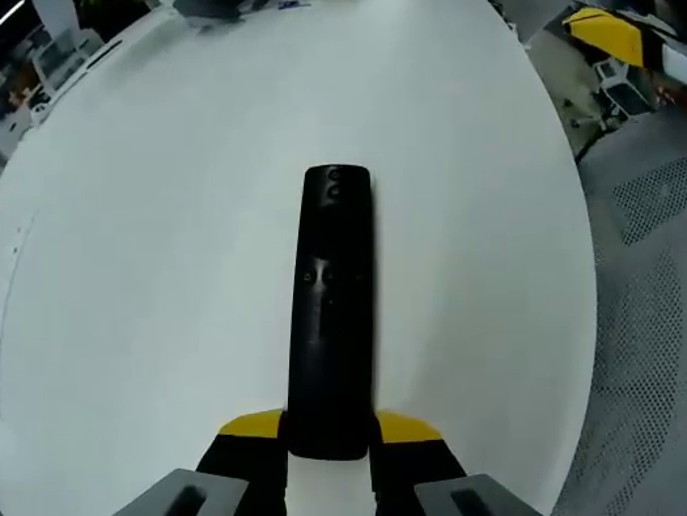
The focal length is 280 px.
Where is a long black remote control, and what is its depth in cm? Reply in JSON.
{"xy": [329, 415], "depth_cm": 10.5}
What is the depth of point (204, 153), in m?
0.180
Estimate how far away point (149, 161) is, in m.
0.183
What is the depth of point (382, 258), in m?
0.149
